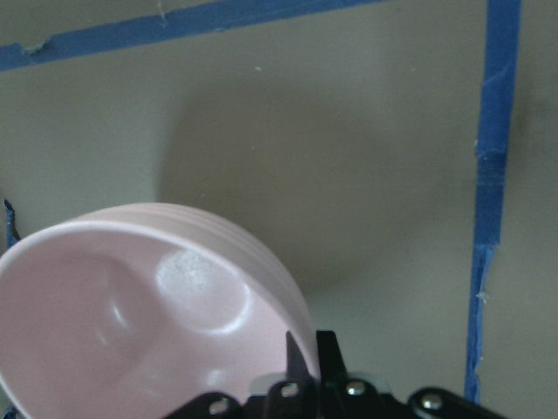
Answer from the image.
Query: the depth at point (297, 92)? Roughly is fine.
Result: Along the camera's viewing axis, point (297, 92) is 16cm out.
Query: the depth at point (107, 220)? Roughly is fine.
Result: Along the camera's viewing axis, point (107, 220) is 11cm out.
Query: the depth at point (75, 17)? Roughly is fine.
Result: Along the camera's viewing axis, point (75, 17) is 16cm out.
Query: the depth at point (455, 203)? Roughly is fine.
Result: Along the camera's viewing axis, point (455, 203) is 16cm out.
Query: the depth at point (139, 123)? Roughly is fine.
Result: Along the camera's viewing axis, point (139, 123) is 18cm out.
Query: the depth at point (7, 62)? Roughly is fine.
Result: Along the camera's viewing axis, point (7, 62) is 18cm out.
